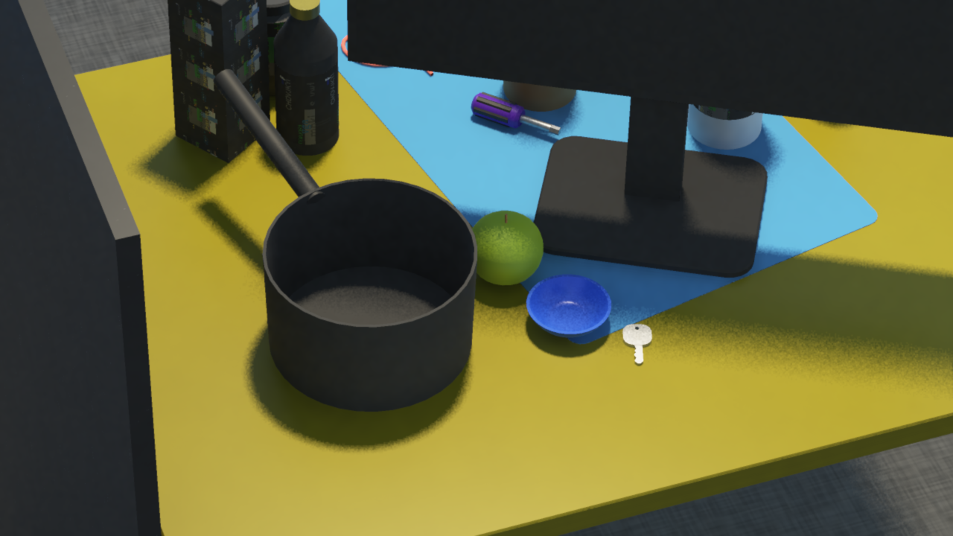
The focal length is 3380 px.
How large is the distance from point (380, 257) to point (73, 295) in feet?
1.45

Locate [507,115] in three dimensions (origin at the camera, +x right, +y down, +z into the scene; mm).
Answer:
(31, -155, 3430)

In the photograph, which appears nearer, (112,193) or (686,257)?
(112,193)

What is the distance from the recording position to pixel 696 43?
3199 mm

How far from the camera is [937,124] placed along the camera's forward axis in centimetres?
321.7

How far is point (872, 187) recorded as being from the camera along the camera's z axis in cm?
339.2

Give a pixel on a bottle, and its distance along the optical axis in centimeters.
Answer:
[307,80], 334.1 centimeters

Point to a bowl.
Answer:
[569,305]

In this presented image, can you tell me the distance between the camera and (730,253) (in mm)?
3304

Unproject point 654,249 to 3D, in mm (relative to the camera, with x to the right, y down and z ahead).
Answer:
(174, -19, 3307)

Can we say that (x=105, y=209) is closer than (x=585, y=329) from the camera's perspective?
Yes

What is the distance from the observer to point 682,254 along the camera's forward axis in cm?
330.1

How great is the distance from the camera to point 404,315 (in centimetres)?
324.4

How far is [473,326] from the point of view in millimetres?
3241

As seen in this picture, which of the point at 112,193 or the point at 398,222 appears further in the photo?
the point at 398,222

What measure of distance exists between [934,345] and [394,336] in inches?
21.01

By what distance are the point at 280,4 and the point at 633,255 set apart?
1.444 feet

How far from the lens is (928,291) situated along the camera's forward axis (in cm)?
328.7

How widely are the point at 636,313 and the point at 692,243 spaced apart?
105 mm
